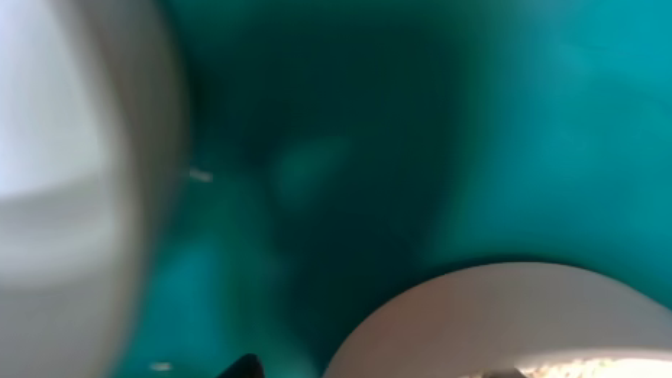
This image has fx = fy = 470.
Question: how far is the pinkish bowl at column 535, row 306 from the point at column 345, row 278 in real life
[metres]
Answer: 0.048 metres.

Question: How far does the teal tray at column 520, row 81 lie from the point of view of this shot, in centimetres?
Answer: 9.9 centimetres.

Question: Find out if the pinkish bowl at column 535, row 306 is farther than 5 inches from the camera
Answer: No.

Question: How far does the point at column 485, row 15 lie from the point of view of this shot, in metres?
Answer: 0.096 metres.

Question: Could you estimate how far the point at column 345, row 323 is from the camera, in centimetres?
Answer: 12.5 centimetres.

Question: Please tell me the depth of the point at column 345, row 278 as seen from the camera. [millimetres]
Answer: 120 millimetres.

